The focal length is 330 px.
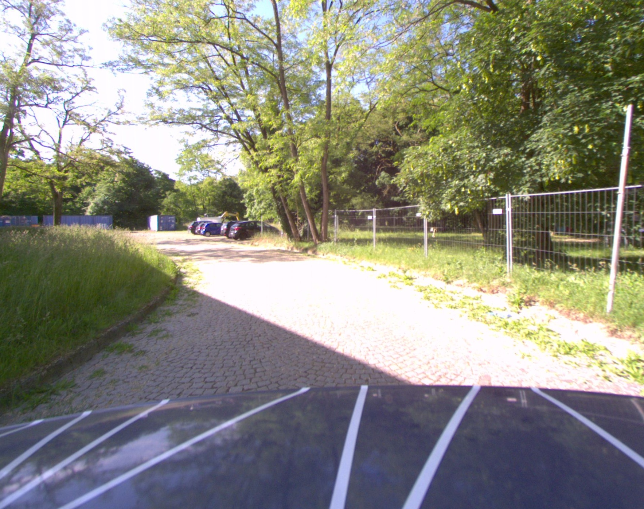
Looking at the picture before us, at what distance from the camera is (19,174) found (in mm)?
22370

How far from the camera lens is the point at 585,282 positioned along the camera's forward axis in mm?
7146

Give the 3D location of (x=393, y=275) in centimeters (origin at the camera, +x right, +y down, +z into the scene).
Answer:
(229, 61, 1012)

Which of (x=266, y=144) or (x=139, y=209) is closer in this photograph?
(x=266, y=144)

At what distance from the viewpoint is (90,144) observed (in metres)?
26.7

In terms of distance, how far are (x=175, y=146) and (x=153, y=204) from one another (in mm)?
55061

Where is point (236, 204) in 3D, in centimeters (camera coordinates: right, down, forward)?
(-1715, -1081, 7194)

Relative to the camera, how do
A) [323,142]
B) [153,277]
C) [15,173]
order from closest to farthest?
[153,277] → [323,142] → [15,173]

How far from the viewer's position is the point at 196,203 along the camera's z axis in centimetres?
6882

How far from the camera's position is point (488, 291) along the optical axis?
665 centimetres

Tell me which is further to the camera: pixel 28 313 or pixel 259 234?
pixel 259 234

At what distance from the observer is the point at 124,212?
2610 inches

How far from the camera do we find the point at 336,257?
14577mm

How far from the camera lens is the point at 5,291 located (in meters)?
4.62

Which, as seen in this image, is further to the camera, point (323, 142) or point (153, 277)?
point (323, 142)

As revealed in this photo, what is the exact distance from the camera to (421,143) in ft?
121

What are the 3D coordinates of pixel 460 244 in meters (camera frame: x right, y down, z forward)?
(8.61, -0.61, 19.39)

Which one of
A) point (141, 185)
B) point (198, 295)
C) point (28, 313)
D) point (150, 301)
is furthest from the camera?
point (141, 185)

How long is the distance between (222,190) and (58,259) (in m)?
68.9

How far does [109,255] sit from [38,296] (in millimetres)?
1368

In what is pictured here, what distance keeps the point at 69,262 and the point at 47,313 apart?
34.6 inches

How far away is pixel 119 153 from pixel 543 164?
28754 mm

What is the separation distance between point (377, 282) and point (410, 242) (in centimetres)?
1162
